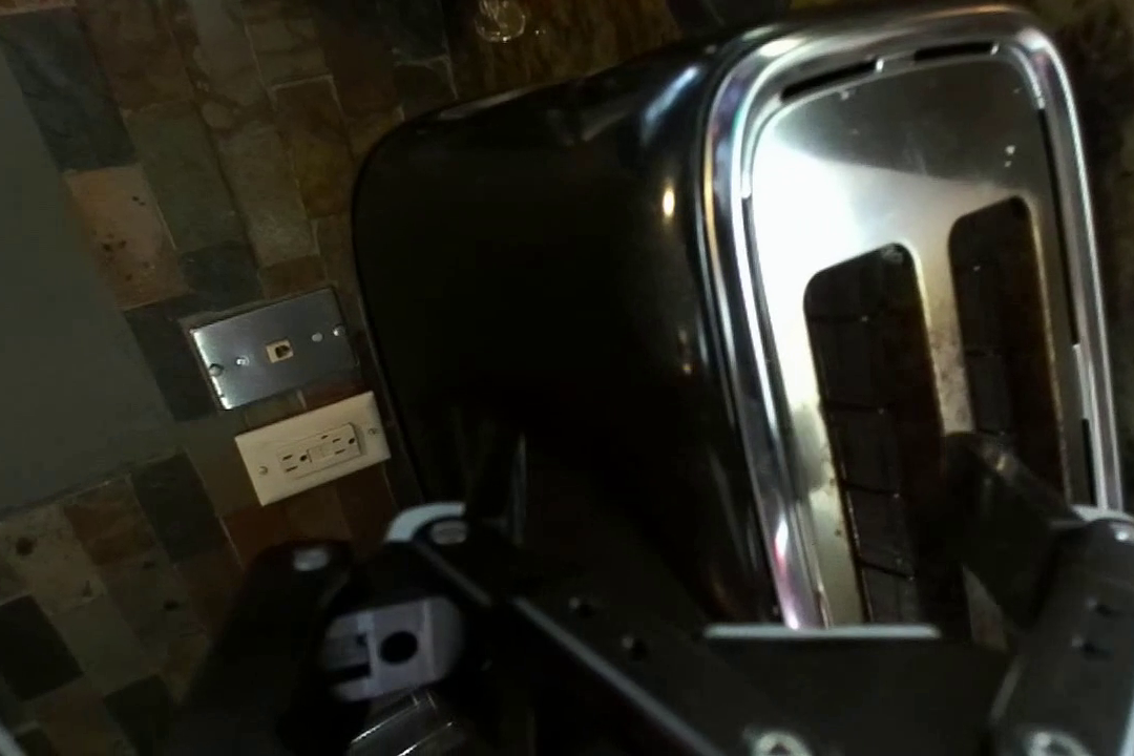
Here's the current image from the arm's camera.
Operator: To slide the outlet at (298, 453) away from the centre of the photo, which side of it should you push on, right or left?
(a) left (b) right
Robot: (b)
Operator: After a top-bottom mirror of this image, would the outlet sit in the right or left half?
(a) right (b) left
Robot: (b)
